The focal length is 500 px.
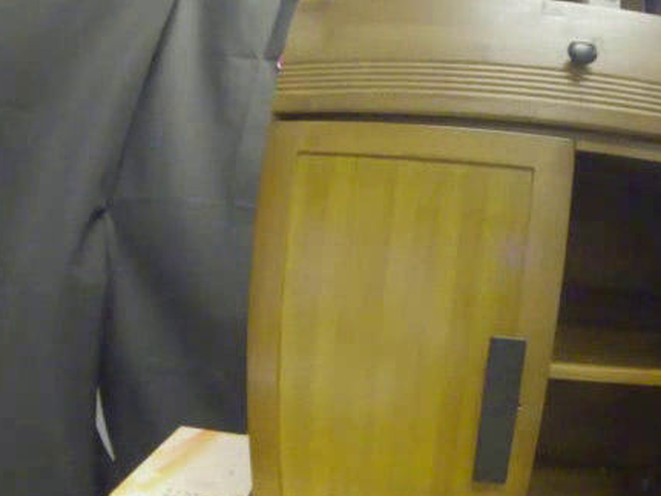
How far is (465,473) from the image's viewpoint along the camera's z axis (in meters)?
0.425

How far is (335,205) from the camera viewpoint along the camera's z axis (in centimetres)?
47.1

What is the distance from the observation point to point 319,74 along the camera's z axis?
479mm

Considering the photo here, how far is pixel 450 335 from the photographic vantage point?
43.2 cm

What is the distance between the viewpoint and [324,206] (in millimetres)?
475

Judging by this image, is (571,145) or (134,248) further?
(134,248)

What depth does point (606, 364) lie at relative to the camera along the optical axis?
41.5 cm

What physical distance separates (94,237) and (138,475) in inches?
24.29

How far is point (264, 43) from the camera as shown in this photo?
112.7 cm

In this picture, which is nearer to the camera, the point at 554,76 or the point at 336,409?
the point at 554,76

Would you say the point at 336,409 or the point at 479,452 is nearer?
the point at 479,452

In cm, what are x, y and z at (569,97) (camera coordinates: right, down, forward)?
(21.1, -16.4, 39.2)

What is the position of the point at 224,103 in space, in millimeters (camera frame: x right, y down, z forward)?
(-270, -390, 1122)

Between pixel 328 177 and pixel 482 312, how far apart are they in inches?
8.14

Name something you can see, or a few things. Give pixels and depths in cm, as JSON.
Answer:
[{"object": "cabinet", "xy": [551, 62], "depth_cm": 40.0}]

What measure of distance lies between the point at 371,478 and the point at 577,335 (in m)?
0.356

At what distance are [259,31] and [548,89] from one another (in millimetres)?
948

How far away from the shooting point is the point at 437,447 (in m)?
0.437
